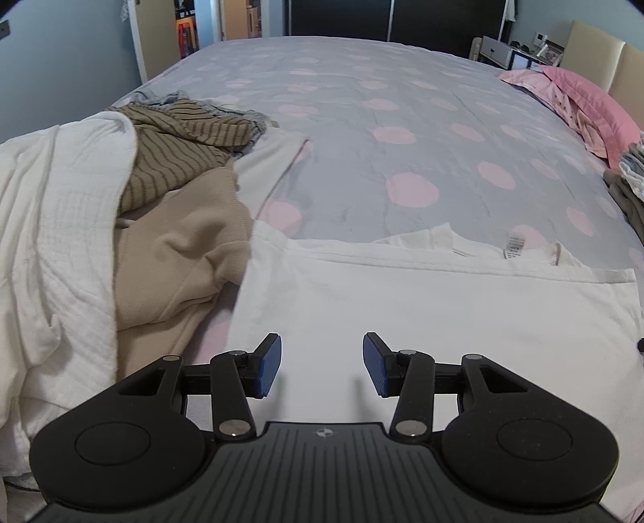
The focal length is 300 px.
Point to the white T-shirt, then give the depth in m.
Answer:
(402, 297), 0.256 m

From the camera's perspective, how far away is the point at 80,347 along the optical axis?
0.453ft

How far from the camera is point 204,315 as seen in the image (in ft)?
0.731

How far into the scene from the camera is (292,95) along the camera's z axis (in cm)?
54.7

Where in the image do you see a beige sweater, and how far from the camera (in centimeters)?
(177,249), 20.5 centimeters

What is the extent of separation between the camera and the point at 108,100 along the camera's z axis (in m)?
1.212

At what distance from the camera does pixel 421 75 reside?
2.442 ft

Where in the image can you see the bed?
[362,120]

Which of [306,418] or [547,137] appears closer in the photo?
[306,418]

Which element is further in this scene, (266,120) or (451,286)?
(266,120)

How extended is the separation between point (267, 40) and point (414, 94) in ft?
2.818

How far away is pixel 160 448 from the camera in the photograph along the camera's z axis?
0.049m

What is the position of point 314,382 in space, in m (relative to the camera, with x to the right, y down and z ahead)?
(-0.007, 0.084, 0.212)

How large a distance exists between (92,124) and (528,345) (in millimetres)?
506

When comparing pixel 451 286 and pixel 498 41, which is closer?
pixel 451 286

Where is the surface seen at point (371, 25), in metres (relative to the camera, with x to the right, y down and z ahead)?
(0.353, -1.829, 1.687)

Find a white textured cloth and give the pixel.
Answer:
(52, 225)

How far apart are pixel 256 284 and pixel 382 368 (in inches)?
5.28

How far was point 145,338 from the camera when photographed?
0.181m

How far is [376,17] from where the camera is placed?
1.624 meters

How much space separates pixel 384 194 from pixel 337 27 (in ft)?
7.275
